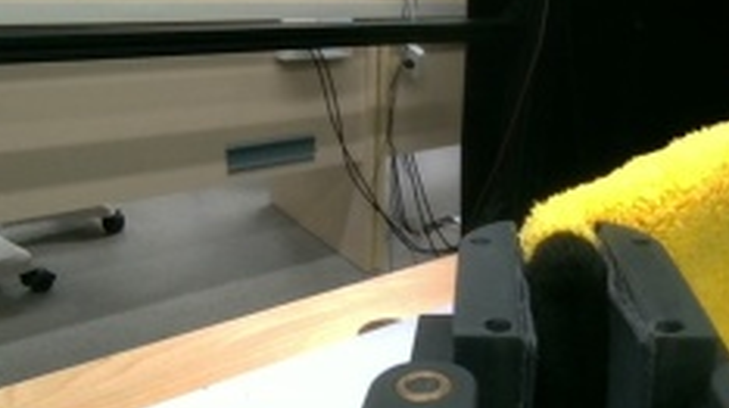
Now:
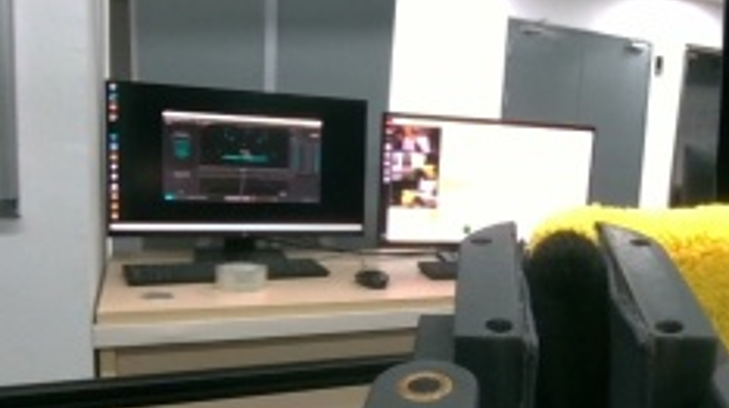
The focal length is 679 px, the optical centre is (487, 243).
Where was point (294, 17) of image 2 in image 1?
out of view
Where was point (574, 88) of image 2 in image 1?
out of view
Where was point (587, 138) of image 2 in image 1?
out of view
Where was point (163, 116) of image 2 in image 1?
out of view
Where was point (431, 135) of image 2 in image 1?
out of view
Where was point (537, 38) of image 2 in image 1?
out of view
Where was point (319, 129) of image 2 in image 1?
out of view
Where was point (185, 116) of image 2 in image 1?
out of view
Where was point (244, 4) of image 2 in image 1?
out of view
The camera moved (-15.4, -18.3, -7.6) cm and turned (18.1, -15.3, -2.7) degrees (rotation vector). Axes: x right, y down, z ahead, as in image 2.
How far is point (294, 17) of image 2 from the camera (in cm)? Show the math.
Match in image 1: out of view, so can't triangulate
Depth by eye ≈ 187.1 cm
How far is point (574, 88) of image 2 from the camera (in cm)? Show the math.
Match in image 1: out of view, so can't triangulate
Depth by eye ≈ 536.1 cm
